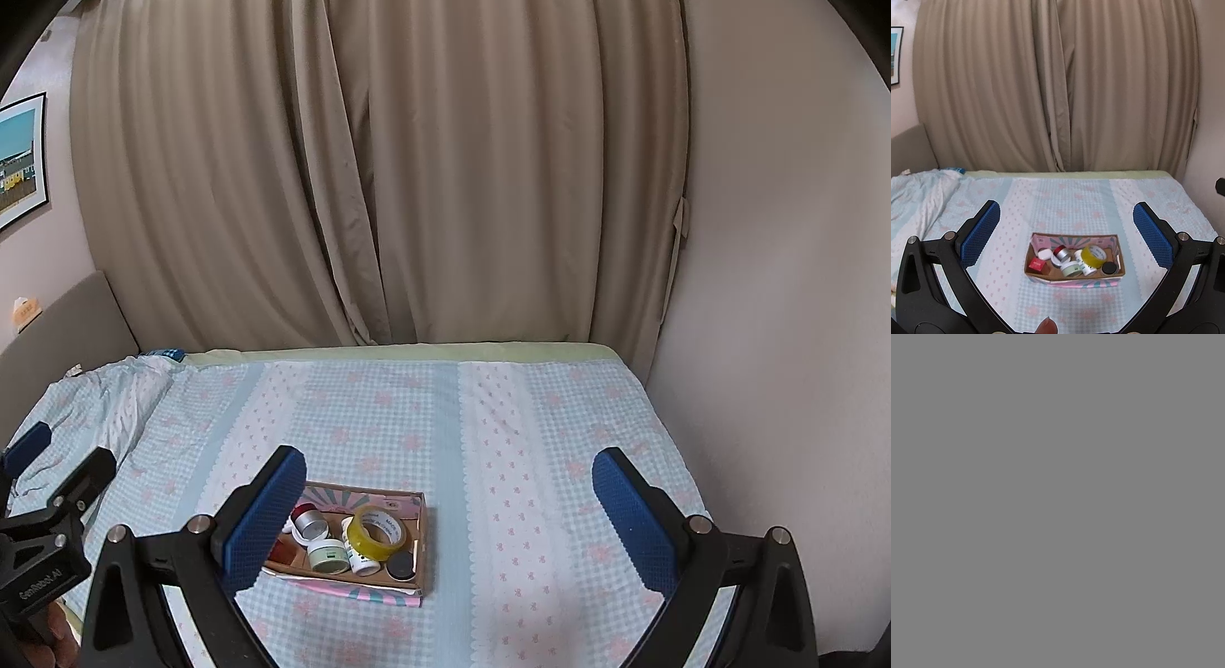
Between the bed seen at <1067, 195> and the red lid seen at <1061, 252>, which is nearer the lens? The red lid.
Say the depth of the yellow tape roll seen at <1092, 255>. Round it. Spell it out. Forty-five centimetres.
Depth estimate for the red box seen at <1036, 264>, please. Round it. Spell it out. Forty centimetres.
